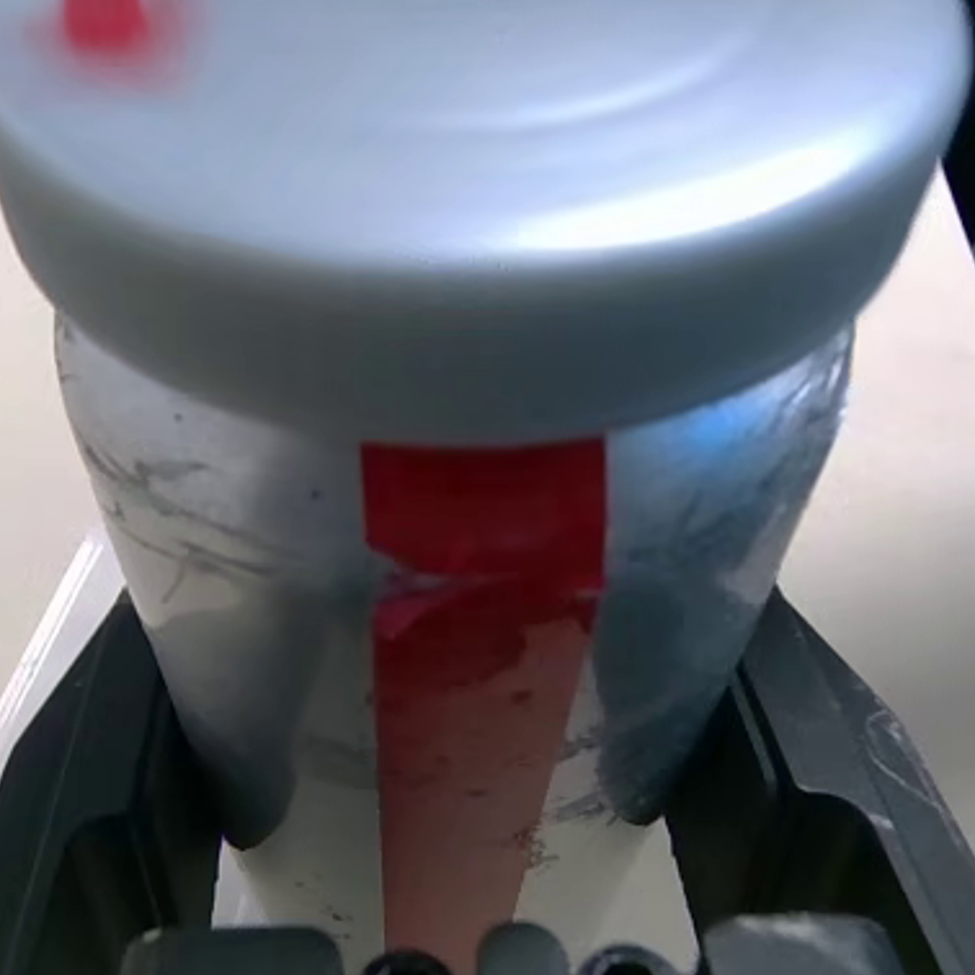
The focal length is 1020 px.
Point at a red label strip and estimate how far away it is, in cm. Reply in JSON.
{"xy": [483, 625], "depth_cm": 6.6}
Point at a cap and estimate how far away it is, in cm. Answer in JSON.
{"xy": [372, 171], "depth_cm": 5.2}
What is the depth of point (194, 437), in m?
0.061
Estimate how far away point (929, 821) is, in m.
0.076
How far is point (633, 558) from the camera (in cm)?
6.4
